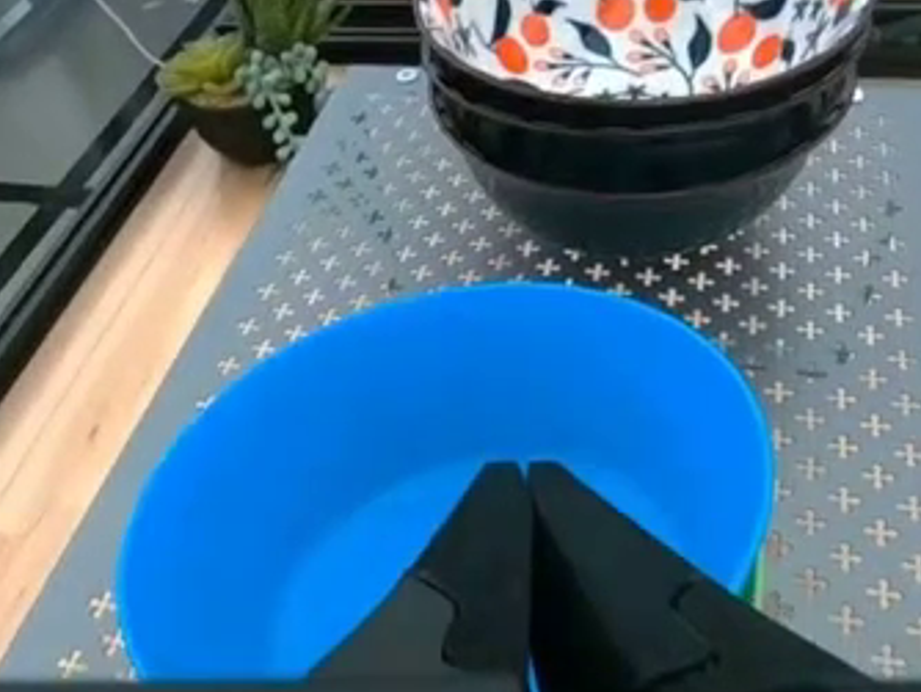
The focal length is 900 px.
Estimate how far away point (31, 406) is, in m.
0.485
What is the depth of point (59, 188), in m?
2.285
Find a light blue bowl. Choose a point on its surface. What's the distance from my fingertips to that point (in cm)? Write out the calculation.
Where the fingertips would meet: at (531, 513), depth ≈ 11.0 cm
Light blue bowl: at (310, 483), depth ≈ 20.1 cm
Forward = object depth - fingertip depth = 20.1 - 11.0 = 9.1 cm
Right of the fingertips ≈ -4.1 cm
Down from the fingertips ≈ 0.9 cm
Straight-line distance = sqrt(forward^2 + right^2 + down^2) = sqrt(9.1^2 + (-4.1)^2 + 0.9^2) = 10.0 cm
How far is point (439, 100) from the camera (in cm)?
24.3
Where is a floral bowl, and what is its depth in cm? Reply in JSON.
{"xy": [646, 1], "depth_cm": 28.9}
